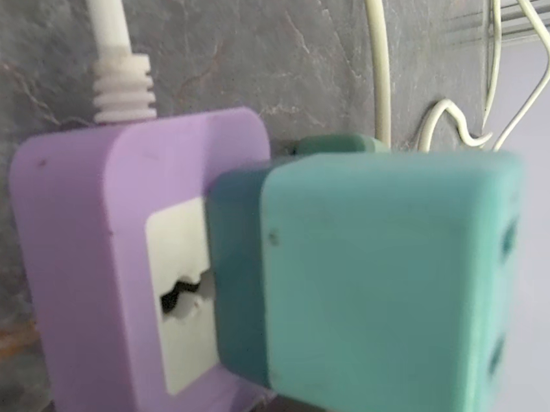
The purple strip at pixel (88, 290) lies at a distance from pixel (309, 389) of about 0.043 metres.
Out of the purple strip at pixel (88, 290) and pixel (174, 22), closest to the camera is the purple strip at pixel (88, 290).
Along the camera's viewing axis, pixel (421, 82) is 0.371 metres out.
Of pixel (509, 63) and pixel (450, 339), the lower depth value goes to pixel (450, 339).
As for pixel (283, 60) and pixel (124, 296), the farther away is pixel (283, 60).
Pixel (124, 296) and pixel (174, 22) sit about 0.083 metres from each other.
